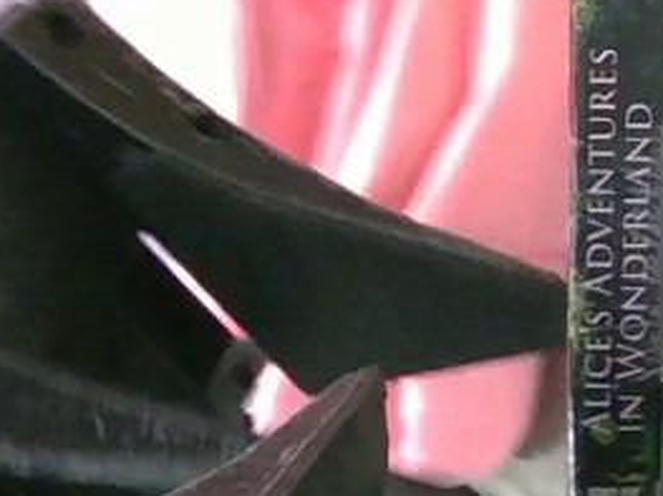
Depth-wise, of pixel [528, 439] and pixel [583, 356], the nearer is pixel [583, 356].
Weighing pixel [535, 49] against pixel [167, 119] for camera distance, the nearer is pixel [167, 119].
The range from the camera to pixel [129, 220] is 0.229 metres.
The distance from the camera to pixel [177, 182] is 0.214 metres.
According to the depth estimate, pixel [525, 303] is 0.199 metres from the camera.
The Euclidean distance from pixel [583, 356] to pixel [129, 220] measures 0.116 metres.
